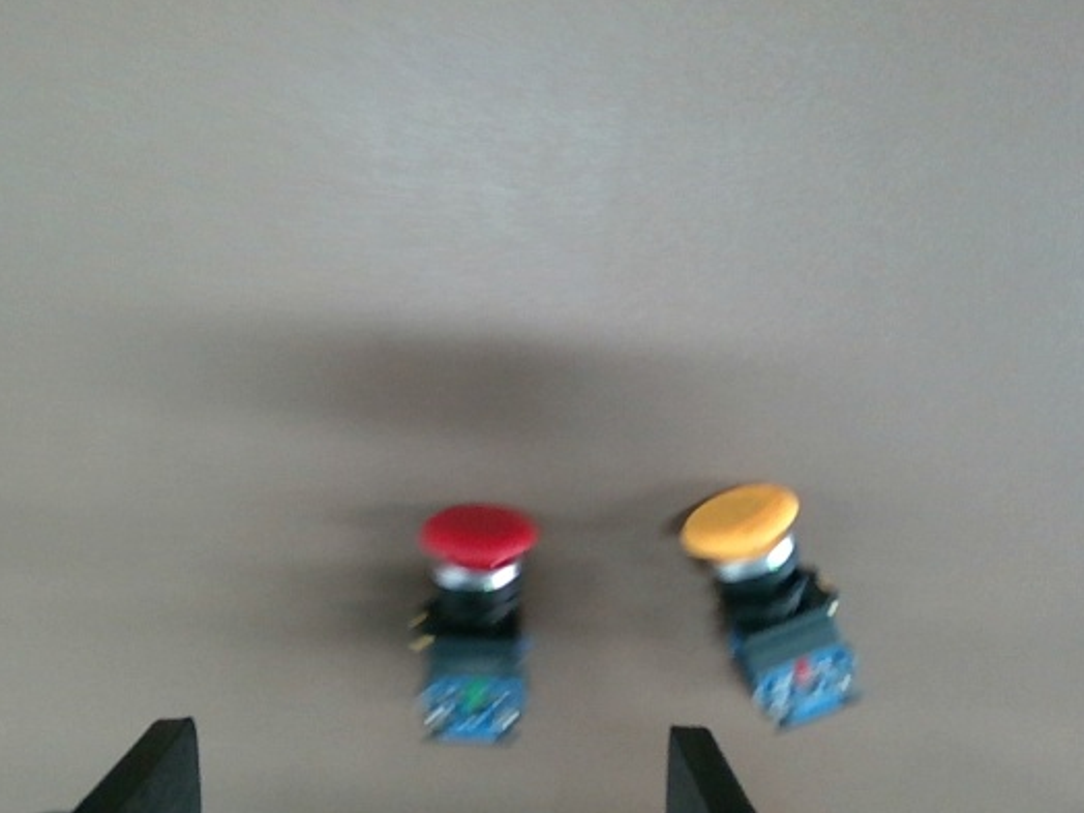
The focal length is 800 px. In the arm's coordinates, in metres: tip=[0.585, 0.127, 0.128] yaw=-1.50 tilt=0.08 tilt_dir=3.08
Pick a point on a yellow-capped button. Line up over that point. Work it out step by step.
Yellow-capped button: pixel (770, 607)
Going straight down, the gripper lands at: (461, 569)
Gap right in the image ≈ 0.103 m
Gap up in the image ≈ -0.013 m
Image right, in the arm's axes = (cos(yaw), sin(yaw)) = (cos(-1.50), sin(-1.50)) = (0.071, -0.997)
Image up, in the arm's axes = (-sin(yaw), cos(yaw)) = (0.997, 0.071)
Move = gap right × image right + gap up × image up = 0.103 × (0.071, -0.997) + (-0.013) × (0.997, 0.071) = (-0.006, -0.104) m
Target = tip + move = (0.585, 0.127) + (-0.006, -0.104) = (0.579, 0.023) m
Distance to move = √((-0.006)² + (-0.104)²) = 0.104 m
Lined up to begin with (within 0.02 m)? 0.104 ≥ 0.02, so no
